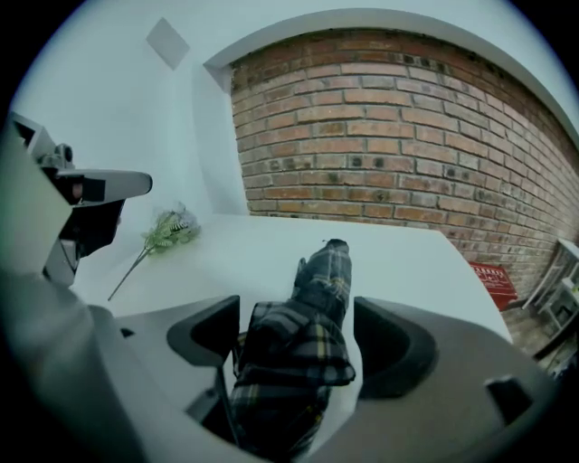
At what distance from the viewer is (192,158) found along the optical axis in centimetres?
39.7

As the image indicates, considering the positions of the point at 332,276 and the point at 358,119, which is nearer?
the point at 332,276

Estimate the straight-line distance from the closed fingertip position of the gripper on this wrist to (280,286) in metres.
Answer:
0.08

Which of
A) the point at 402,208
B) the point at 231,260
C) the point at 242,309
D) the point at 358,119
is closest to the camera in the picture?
the point at 242,309

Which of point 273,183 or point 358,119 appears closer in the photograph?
point 358,119

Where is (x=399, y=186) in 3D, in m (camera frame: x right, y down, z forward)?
(0.382, -0.158, 0.410)

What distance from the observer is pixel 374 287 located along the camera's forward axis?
0.16m

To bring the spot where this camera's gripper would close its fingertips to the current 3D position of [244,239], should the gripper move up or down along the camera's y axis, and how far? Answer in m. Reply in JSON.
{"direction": "up", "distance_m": 0.033}

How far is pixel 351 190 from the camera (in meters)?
0.48

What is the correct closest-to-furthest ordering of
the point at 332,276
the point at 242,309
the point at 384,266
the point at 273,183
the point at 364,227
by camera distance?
the point at 332,276, the point at 242,309, the point at 384,266, the point at 364,227, the point at 273,183

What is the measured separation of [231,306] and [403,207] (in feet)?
1.95

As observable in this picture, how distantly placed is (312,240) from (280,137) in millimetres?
445

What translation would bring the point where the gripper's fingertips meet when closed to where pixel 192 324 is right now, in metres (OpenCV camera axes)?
(-0.044, -0.006, -0.056)

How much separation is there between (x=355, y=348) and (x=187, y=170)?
2.044 ft

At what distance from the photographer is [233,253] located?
0.837ft

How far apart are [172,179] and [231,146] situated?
302mm

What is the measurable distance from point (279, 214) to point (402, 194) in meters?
0.52

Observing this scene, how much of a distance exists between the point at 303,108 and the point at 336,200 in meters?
0.38

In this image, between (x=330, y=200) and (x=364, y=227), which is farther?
(x=330, y=200)

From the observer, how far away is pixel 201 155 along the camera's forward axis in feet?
1.37

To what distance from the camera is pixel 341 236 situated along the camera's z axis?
281mm

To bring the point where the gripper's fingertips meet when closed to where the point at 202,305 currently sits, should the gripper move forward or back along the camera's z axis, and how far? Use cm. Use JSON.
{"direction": "back", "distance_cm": 3.3}

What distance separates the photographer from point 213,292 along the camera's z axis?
17.1 cm

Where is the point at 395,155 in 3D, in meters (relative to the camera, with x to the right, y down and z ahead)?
(0.351, -0.259, 0.370)

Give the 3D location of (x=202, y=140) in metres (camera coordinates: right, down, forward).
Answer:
(-0.349, -0.342, 0.407)

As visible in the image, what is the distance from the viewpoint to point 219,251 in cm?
26.4

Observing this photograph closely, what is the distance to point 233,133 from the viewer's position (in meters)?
0.52
